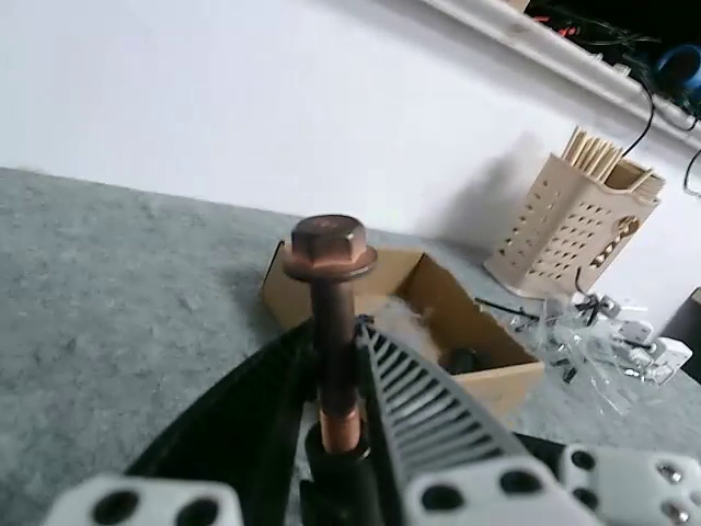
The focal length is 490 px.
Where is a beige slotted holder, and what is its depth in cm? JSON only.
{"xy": [575, 221], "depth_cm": 54.6}
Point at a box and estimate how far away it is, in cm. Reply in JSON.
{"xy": [408, 274], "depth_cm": 46.4}
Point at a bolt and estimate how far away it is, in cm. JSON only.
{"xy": [330, 254], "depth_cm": 10.8}
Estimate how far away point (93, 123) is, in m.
0.407
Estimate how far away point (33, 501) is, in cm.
19.7
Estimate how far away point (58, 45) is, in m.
0.365
